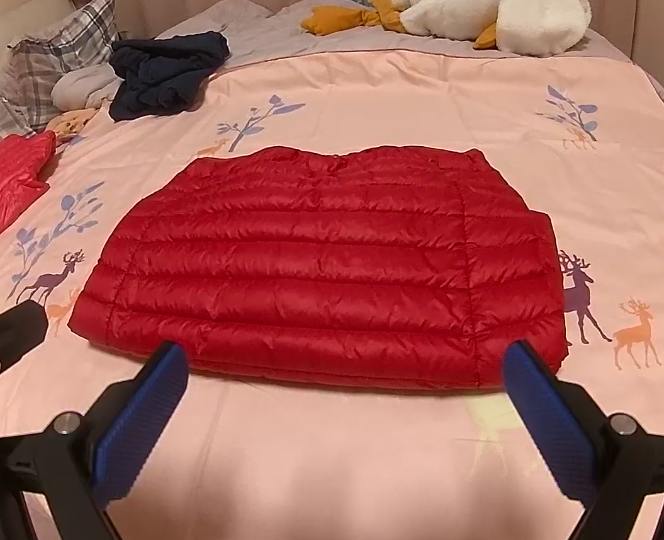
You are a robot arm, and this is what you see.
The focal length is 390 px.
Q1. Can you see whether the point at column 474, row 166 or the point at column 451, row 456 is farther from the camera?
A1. point at column 474, row 166

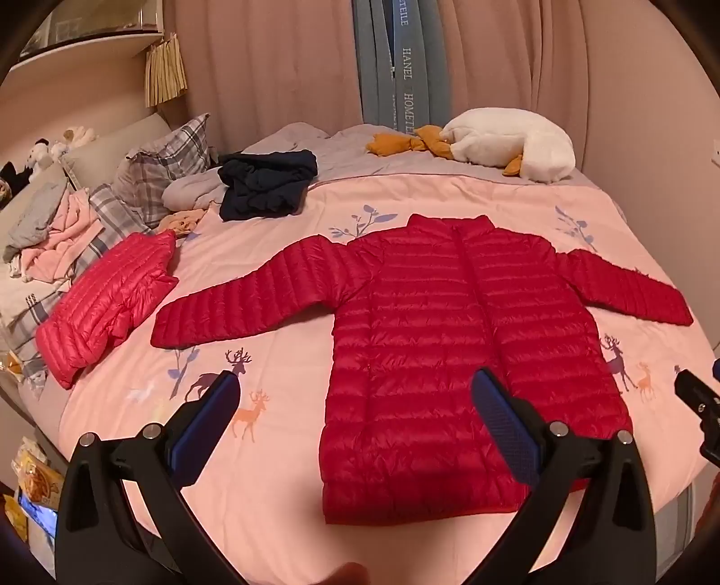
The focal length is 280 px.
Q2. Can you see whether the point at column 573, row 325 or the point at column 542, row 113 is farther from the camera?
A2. point at column 542, row 113

